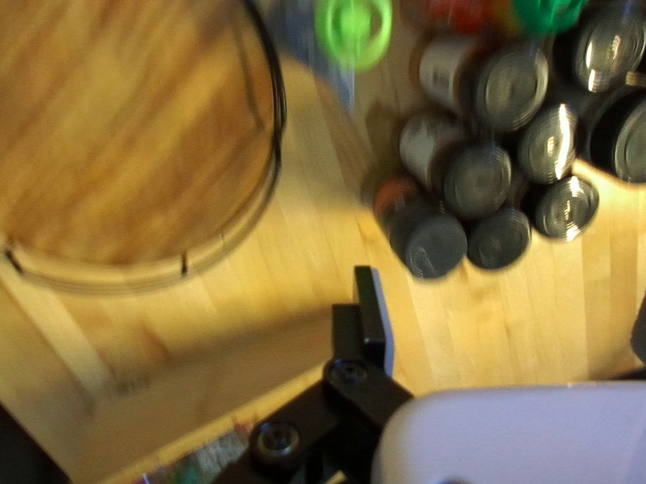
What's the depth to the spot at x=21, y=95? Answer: Approximately 29.1 cm.
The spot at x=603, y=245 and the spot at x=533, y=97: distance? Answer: Approximately 25.8 cm.
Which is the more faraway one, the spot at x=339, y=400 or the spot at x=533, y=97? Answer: The spot at x=533, y=97.
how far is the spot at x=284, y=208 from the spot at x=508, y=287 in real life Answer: Approximately 23.3 cm.
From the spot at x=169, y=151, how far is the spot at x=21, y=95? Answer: Approximately 9.3 cm.
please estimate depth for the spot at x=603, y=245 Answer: Approximately 45.2 cm.
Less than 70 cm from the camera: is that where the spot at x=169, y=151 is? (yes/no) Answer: Yes.
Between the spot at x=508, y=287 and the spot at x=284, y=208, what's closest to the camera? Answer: The spot at x=284, y=208.
